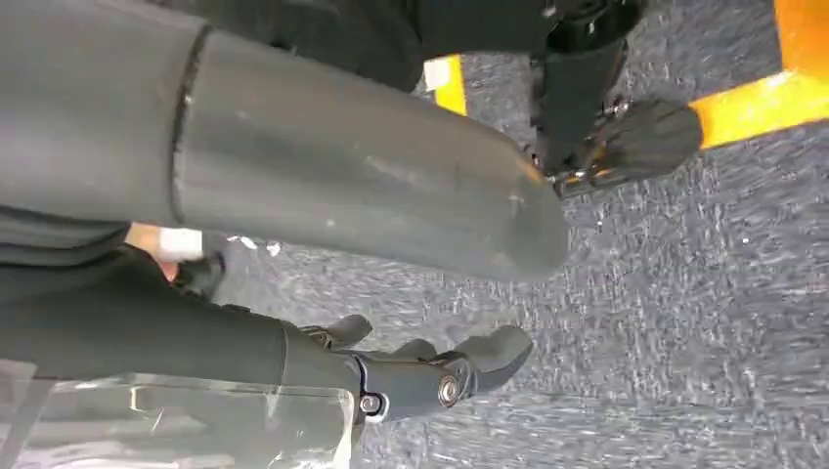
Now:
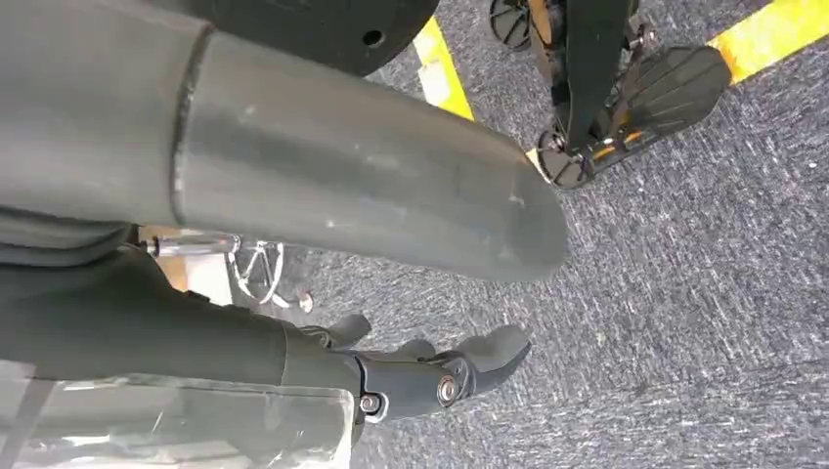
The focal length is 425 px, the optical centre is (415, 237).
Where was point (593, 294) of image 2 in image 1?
[536, 305]
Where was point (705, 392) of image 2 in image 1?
[607, 410]
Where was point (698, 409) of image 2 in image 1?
[597, 423]
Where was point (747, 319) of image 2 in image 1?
[657, 359]
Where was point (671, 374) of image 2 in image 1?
[583, 389]
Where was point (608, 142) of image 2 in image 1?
[579, 174]
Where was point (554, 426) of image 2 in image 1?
[476, 411]
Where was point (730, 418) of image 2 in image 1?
[621, 436]
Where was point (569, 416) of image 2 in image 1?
[490, 405]
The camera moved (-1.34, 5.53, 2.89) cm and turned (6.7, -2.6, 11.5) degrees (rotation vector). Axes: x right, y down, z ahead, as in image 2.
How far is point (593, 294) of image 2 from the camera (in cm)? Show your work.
In image 1: (536, 305)
Lens distortion: small
Without the rotation = (536, 305) rotated by (-6.7, 2.6, -11.5) degrees = (577, 329)
Shift in y = 329 - 294 = 35 px
Pixels from centre = 329 - 237 = 92 px
Depth = (focal length * move down - pixels from centre * move ahead) / shift = (425 * 5.53 - 92 * 2.89) / 35 = (2350.25 - 265.88) / 35 = 2084.37 / 35 = 59.6 cm
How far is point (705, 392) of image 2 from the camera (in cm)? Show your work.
In image 1: (607, 410)
Lens distortion: small
Without the rotation = (607, 410) rotated by (-6.7, 2.6, -11.5) degrees = (680, 428)
Shift in y = 428 - 392 = 36 px
Pixels from centre = 428 - 237 = 191 px
Depth = (focal length * move down - pixels from centre * move ahead) / shift = (425 * 5.53 - 191 * 2.89) / 36 = (2350.25 - 551.99) / 36 = 1798.26 / 36 = 50.0 cm
